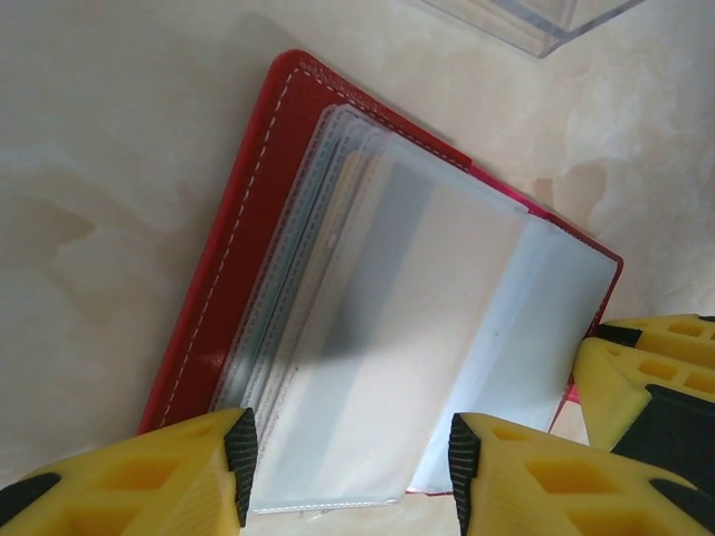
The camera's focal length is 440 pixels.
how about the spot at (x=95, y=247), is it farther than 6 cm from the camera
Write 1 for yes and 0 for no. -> 1
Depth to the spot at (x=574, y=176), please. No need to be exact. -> 15 cm
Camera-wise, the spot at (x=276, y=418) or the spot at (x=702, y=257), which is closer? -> the spot at (x=276, y=418)
